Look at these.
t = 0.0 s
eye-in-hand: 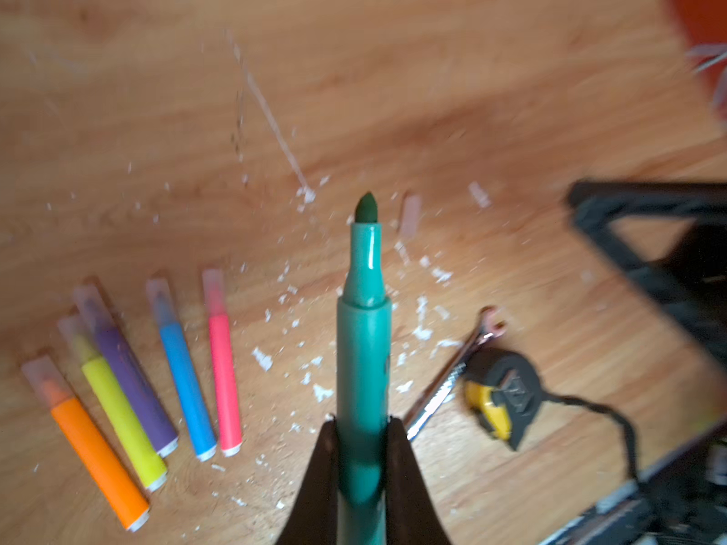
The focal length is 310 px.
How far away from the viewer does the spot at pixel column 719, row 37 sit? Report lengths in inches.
16.9 inches.
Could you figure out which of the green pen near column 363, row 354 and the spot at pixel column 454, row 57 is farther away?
The spot at pixel column 454, row 57.
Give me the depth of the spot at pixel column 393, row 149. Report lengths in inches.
12.0 inches.
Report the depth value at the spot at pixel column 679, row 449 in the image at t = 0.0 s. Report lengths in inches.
12.7 inches.
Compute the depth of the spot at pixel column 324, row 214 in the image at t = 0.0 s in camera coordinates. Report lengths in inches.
11.1 inches.
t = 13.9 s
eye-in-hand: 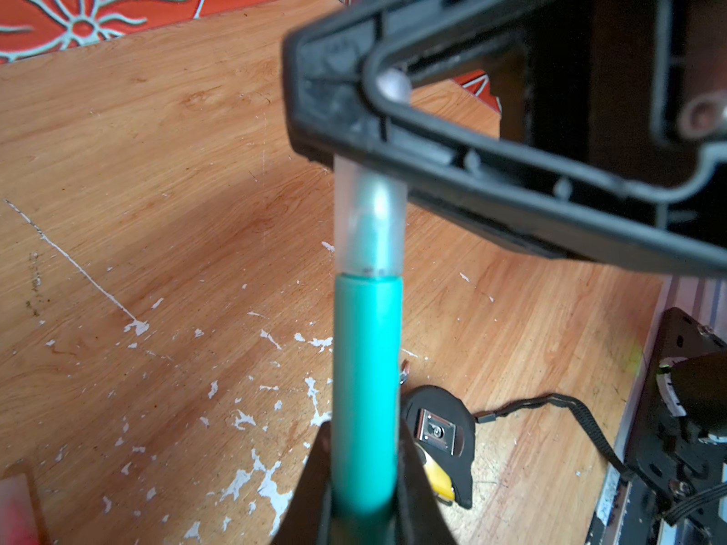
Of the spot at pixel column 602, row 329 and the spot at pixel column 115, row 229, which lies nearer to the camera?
The spot at pixel column 115, row 229.
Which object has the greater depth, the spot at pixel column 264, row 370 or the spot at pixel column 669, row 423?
The spot at pixel column 669, row 423.
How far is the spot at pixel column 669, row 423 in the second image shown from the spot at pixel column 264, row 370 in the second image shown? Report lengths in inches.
14.3 inches.
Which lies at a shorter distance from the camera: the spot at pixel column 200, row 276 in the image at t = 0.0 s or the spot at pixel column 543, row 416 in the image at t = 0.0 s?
The spot at pixel column 200, row 276 in the image at t = 0.0 s.
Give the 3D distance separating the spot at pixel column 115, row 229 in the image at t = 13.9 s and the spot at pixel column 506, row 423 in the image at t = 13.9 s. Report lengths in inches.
14.9 inches.
